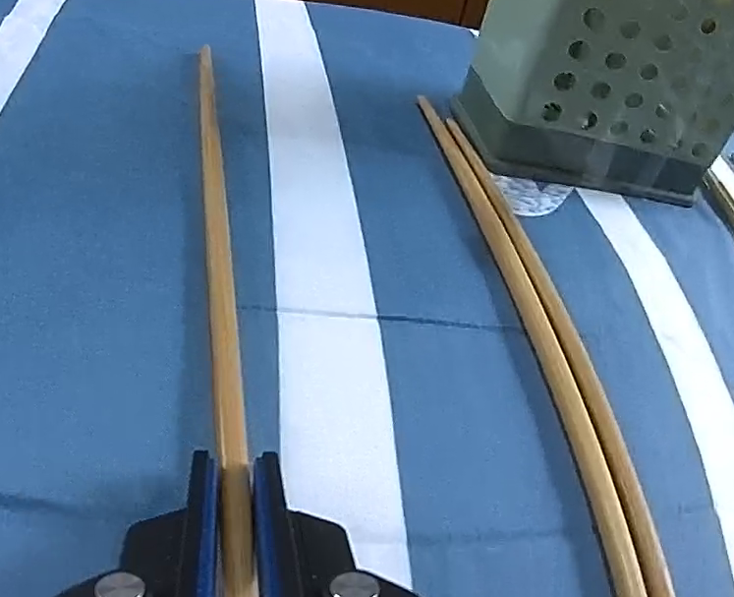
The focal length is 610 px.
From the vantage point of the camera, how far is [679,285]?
8.71 inches

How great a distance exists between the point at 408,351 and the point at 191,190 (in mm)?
85

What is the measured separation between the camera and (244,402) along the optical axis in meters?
0.139

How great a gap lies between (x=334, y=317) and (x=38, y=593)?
0.102 m

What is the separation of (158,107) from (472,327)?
0.461 ft

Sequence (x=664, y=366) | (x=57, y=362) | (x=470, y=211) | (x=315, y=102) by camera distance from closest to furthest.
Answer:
1. (x=57, y=362)
2. (x=664, y=366)
3. (x=470, y=211)
4. (x=315, y=102)

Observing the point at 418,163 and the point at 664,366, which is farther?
the point at 418,163

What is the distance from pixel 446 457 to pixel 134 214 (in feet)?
0.373

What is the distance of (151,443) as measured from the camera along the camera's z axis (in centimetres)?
12.6

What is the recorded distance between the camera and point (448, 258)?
19.3 centimetres

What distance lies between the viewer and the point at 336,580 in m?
0.079

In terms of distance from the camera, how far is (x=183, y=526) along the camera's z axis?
89 millimetres

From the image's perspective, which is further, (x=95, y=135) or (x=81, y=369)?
(x=95, y=135)

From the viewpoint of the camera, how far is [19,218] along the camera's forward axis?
159 millimetres

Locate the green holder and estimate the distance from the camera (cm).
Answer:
[643, 49], 20.2 cm

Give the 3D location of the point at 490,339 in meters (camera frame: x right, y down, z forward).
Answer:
(0.036, 0.012, 0.174)

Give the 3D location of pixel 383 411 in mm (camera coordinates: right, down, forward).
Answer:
(5, 28, 148)

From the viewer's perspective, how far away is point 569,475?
0.492 ft

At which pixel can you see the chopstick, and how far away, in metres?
(227, 315), 0.150 metres
